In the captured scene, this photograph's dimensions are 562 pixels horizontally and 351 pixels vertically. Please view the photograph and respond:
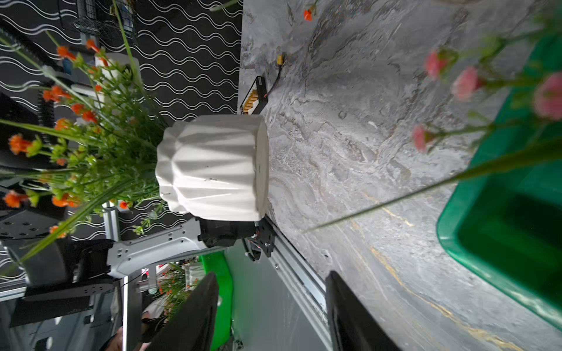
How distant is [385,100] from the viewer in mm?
224

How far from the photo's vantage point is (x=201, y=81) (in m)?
0.63

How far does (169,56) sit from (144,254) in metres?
0.51

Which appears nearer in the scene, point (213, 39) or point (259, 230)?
point (259, 230)

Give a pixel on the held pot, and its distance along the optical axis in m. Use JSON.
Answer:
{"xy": [213, 167], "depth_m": 0.140}

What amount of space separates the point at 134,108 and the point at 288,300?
0.42m

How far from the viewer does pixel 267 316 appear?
1.631ft

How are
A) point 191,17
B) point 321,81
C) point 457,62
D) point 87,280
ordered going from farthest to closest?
point 191,17 → point 87,280 → point 321,81 → point 457,62

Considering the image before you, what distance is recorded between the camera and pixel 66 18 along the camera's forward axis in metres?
0.45

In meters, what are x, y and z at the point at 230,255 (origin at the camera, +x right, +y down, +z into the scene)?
(-0.166, 0.304, 0.770)

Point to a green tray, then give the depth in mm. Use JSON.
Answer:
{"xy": [486, 197], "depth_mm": 127}

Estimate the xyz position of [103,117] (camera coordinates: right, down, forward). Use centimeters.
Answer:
(-12.7, -3.8, 14.8)

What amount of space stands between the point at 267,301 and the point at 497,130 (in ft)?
1.72

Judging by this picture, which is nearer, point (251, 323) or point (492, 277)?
point (492, 277)

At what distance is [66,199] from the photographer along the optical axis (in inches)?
5.64

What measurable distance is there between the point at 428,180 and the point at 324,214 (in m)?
0.15

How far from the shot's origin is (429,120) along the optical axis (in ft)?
0.62

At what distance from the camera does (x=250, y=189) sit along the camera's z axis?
139 mm

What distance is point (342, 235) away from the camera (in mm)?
284
